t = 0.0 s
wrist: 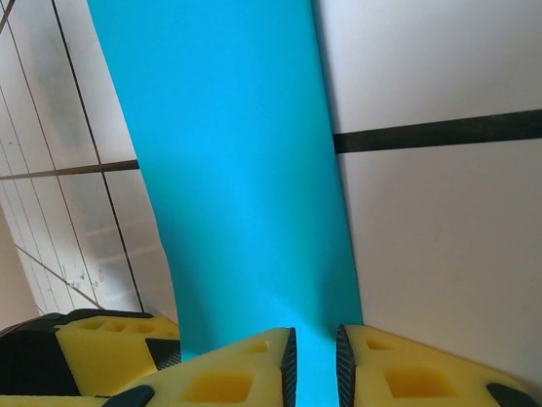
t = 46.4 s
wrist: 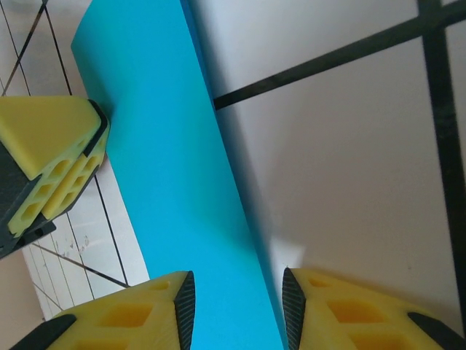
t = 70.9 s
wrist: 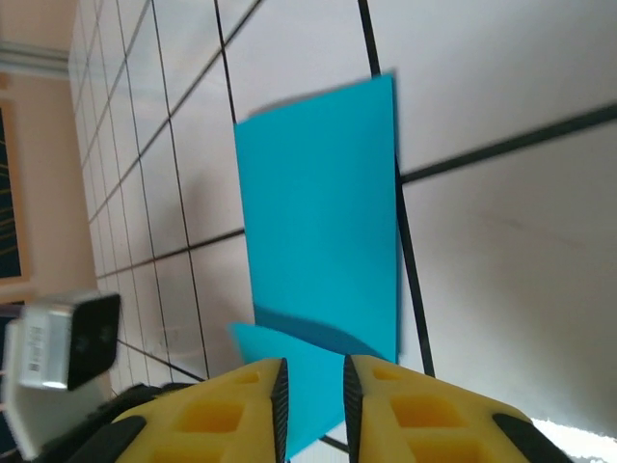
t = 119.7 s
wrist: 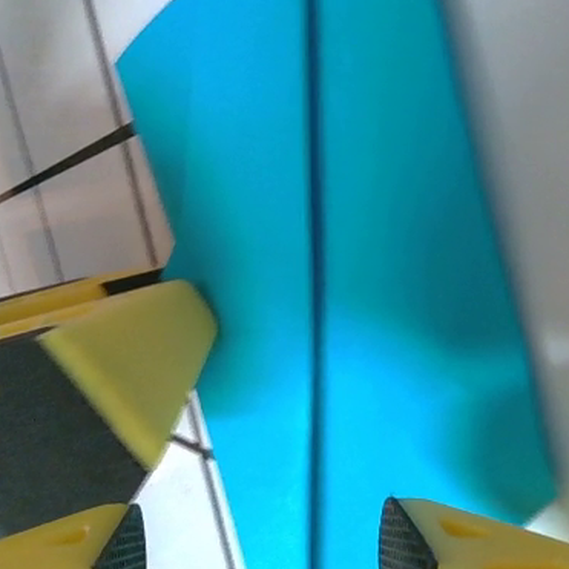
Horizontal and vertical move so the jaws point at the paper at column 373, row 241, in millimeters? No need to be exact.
19 mm to the right and 36 mm up

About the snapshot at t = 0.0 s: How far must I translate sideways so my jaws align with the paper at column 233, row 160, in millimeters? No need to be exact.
23 mm to the left

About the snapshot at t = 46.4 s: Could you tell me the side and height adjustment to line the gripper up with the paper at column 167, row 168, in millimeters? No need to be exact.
31 mm to the left and 19 mm up

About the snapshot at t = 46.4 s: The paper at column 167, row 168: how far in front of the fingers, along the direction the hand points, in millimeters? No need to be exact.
48 mm

